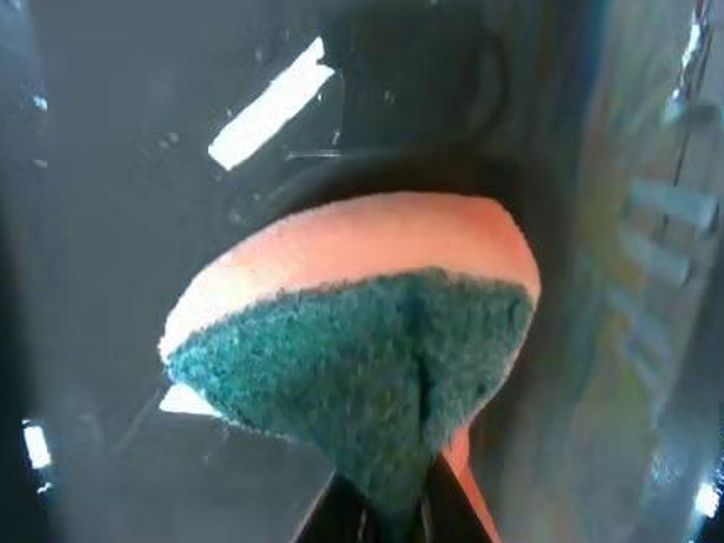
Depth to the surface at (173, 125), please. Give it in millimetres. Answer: It's 107 mm away.
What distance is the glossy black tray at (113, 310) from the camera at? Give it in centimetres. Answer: About 12.4 cm.
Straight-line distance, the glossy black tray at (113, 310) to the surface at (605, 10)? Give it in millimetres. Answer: Approximately 117 mm.
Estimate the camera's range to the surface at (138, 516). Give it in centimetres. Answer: Somewhere near 14.4 cm.
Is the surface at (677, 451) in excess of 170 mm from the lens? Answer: Nope
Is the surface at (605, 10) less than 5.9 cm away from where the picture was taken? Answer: Nope
